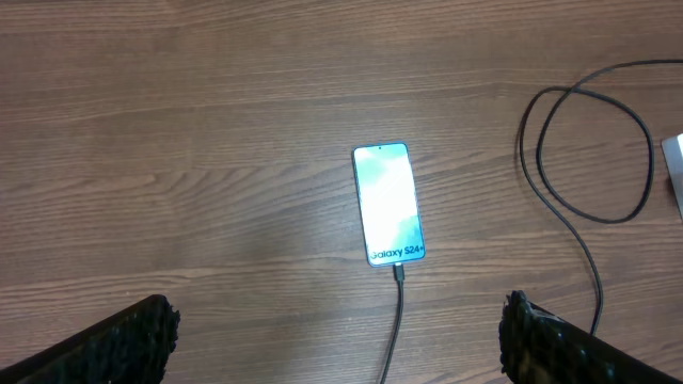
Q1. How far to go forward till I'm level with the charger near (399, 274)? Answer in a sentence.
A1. The along-axis distance from the fingertips to the charger near (399, 274) works out to 28.2 centimetres.

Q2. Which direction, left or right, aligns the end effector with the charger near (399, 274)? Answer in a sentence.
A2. Horizontally, the charger near (399, 274) is offset from the gripper to the right.

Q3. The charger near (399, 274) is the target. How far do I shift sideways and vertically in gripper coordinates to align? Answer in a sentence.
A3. The alignment correction needed for the charger near (399, 274) in gripper coordinates is 7.3 centimetres to the right and 21.8 centimetres down.

